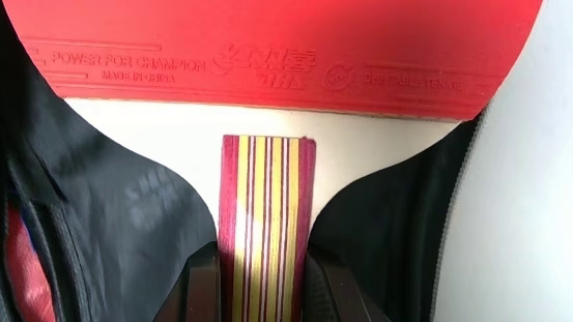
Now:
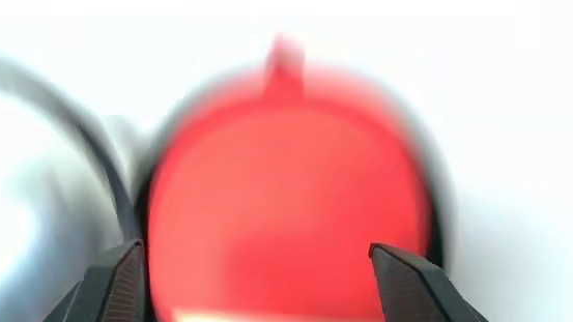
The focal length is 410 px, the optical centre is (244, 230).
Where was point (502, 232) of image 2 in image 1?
out of view
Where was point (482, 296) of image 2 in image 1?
[537, 54]
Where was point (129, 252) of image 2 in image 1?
on the gripper
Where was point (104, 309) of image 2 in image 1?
on the gripper
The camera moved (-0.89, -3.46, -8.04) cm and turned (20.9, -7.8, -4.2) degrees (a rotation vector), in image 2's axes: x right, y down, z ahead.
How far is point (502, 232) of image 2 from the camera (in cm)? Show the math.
Match in image 1: out of view, so can't triangulate
Depth by eye ≈ 20.7 cm
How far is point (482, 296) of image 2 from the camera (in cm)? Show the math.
Match in image 1: (537, 54)
Lens distortion: small
With the camera's turn undone = (537, 54) rotated by (-20.9, 7.8, 4.2) degrees = (610, 227)
Shift in x = 610 − 482 = 128 px
Pixels from centre = 610 − 244 = 366 px
Depth = (focal length × move right − pixels from centre × move ahead) ÷ shift = (410 × (-0.89) − 366 × (-8.04)) ÷ 128 = (-364.9 − (-2942.64)) ÷ 128 = 2577.74 ÷ 128 = 20.1 cm
